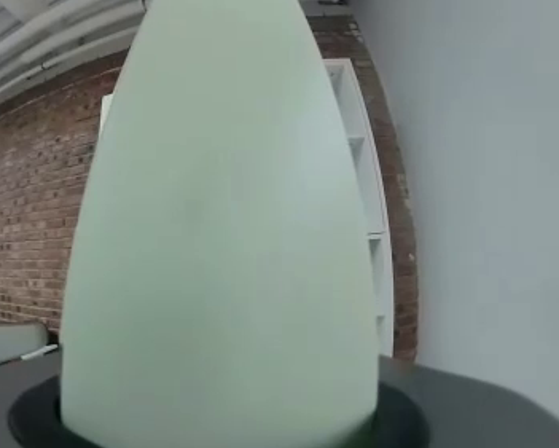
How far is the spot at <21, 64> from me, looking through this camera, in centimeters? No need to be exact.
About 81 cm from the camera.
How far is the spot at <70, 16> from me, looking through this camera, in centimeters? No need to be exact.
About 80 cm from the camera.
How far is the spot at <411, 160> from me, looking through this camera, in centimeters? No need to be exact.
About 110 cm from the camera.
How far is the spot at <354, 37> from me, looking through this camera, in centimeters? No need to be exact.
About 124 cm from the camera.
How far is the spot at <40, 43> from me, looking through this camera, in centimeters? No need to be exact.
About 78 cm from the camera.
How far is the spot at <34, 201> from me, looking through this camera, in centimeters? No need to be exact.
About 97 cm from the camera.
